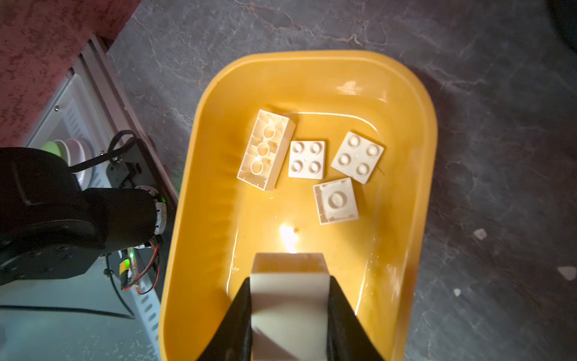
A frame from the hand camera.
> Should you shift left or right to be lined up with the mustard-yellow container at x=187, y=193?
left
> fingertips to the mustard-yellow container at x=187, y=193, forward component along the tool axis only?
~7.6 centimeters
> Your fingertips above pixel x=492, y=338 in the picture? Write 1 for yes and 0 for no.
1
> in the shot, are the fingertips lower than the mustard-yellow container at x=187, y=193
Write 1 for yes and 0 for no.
1
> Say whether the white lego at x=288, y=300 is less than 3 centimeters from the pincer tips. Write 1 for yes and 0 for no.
1
